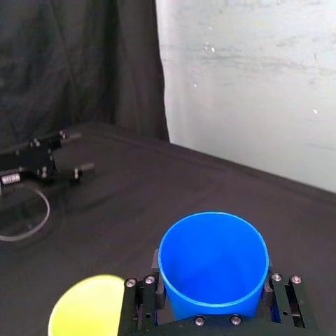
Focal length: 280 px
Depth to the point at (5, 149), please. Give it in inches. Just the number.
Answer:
31.3
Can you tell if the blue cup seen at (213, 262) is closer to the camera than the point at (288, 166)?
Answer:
yes
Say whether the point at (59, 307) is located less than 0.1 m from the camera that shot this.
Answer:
no
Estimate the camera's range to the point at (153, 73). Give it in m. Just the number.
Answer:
0.896
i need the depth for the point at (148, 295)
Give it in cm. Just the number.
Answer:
14.8
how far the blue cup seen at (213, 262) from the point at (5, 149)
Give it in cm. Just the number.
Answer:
78.1
